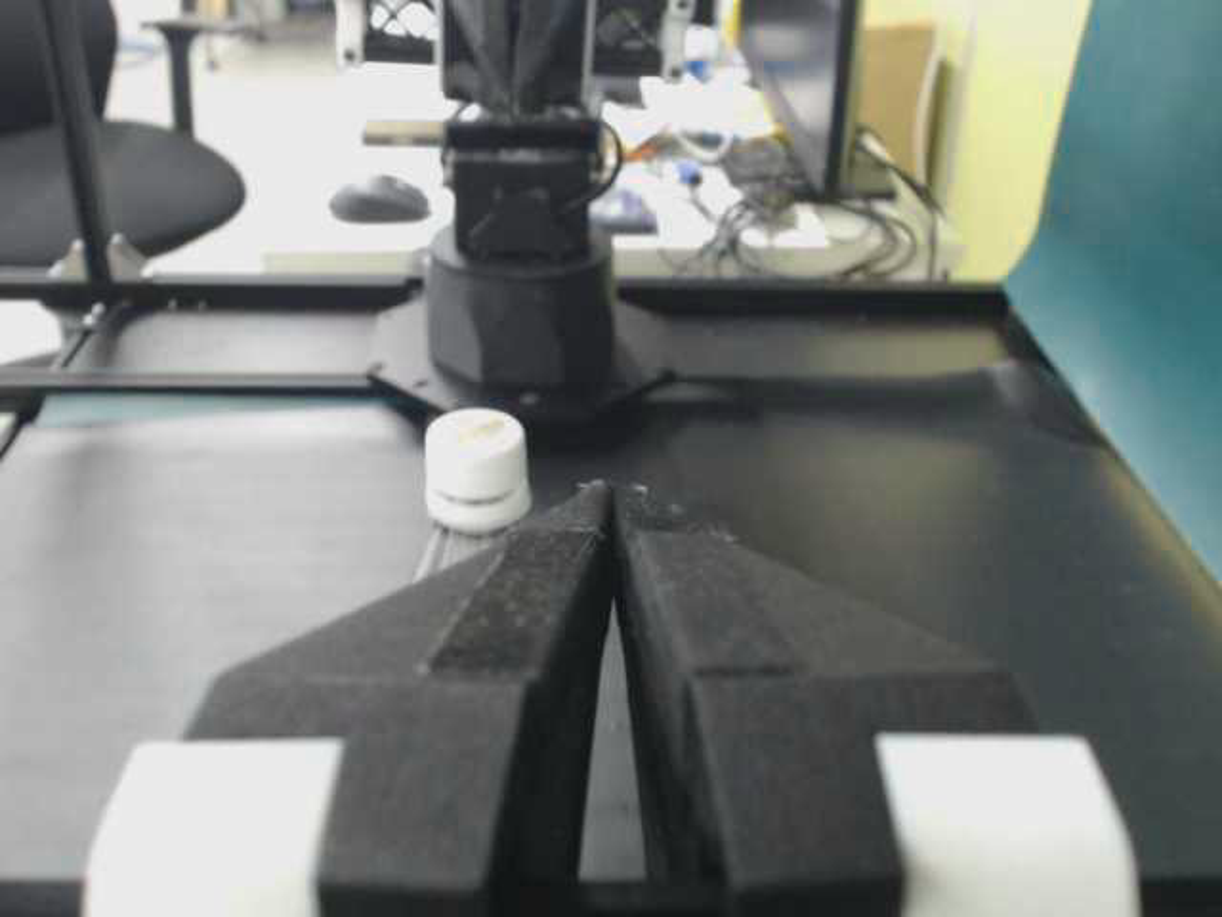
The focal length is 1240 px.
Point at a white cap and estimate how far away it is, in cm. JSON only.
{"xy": [478, 486], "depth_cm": 38.5}
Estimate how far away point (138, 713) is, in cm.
57.2
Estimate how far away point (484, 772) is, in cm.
7.8
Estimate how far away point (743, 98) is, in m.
1.686
